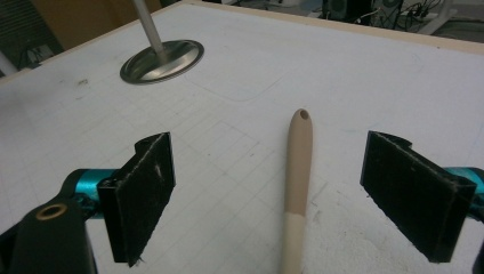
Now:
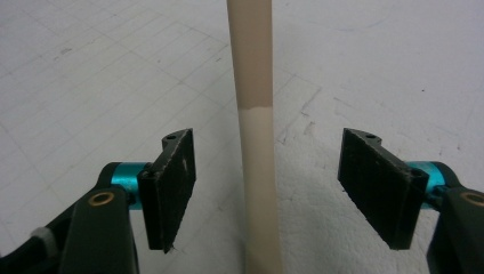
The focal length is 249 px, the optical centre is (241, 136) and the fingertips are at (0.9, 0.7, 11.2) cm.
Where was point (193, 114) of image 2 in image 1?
[233, 201]
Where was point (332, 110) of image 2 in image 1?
[335, 201]
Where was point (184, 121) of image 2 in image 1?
[226, 206]
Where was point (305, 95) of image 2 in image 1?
[315, 188]
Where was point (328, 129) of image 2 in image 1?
[331, 218]
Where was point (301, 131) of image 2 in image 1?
[311, 218]
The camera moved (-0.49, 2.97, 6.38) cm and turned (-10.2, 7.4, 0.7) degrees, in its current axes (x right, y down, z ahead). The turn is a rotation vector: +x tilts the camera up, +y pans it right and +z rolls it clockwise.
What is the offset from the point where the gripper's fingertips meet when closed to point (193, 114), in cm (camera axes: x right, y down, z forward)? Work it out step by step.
In image 1: (233, 201)
Lens distortion: small
Corrected for the turn = (233, 201) rotated by (10.2, -7.4, -0.7) degrees = (202, 156)
Parallax in y = 156 − 114 = 42 px
Pixels from centre = 156 − 136 = 20 px
Depth = (focal length × move down − pixels from centre × move ahead) ÷ parallax = (249 × 2.97 − 20 × 6.38) ÷ 42 = (739.53 − 127.6) ÷ 42 = 611.93 ÷ 42 = 14.6 cm
Right of the camera = (x − centre x) × depth ÷ focal length = (193 − 241) × 14.6 ÷ 249 = -2.8 cm
Down from the camera = (y − centre y) × depth ÷ focal length = (114 − 136) × 14.6 ÷ 249 = -1.3 cm
Offset = (right, down, depth) − fingertips = (-2.8, -1.3, 14.6) − (0.9, 0.7, 11.2) = (-3.7, -2.0, 3.4) cm
Between the fingers? no
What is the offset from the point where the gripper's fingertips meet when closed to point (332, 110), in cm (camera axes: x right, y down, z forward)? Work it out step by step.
In image 1: (335, 201)
Lens distortion: small
Corrected for the turn = (335, 201) rotated by (10.2, -7.4, -0.7) degrees = (298, 153)
Parallax in y = 153 − 110 = 43 px
Pixels from centre = 153 − 136 = 17 px
Depth = (focal length × move down − pixels from centre × move ahead) ÷ parallax = (249 × 2.97 − 17 × 6.38) ÷ 43 = (739.53 − 108.46) ÷ 43 = 631.07 ÷ 43 = 14.7 cm
Right of the camera = (x − centre x) × depth ÷ focal length = (332 − 241) × 14.7 ÷ 249 = 5.4 cm
Down from the camera = (y − centre y) × depth ÷ focal length = (110 − 136) × 14.7 ÷ 249 = -1.5 cm
Offset = (right, down, depth) − fingertips = (5.4, -1.5, 14.7) − (0.9, 0.7, 11.2) = (4.5, -2.2, 3.5) cm
Between the fingers? no
